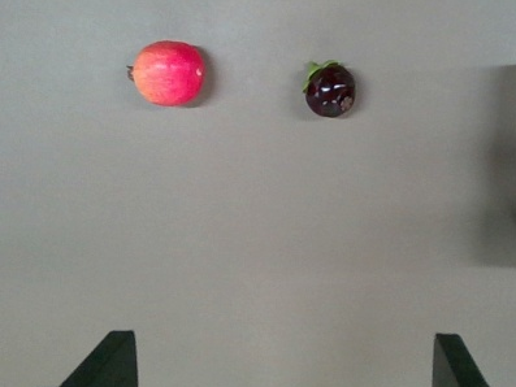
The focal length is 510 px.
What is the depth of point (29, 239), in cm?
67.0
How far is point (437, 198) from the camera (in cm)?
63.8
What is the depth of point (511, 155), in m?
0.625
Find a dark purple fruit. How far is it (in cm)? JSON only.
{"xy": [330, 85], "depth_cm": 56.6}
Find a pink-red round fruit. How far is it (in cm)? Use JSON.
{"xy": [165, 73], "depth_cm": 55.7}
